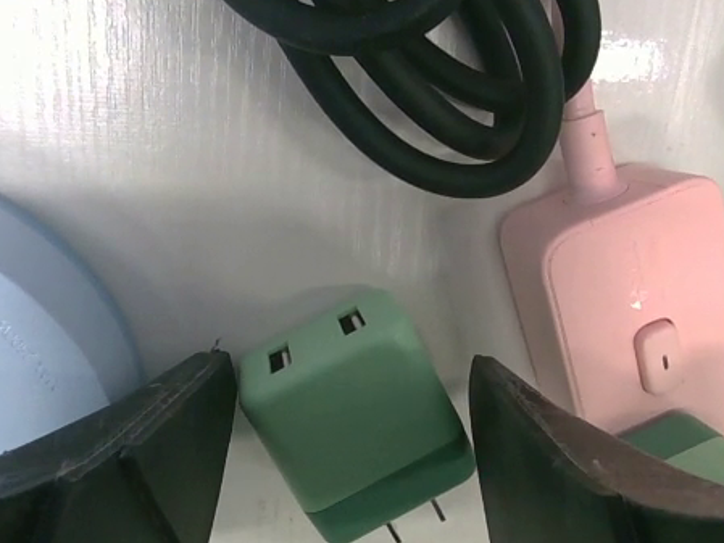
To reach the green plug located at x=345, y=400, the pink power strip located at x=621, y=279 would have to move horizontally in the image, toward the left.
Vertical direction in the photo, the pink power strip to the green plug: down.
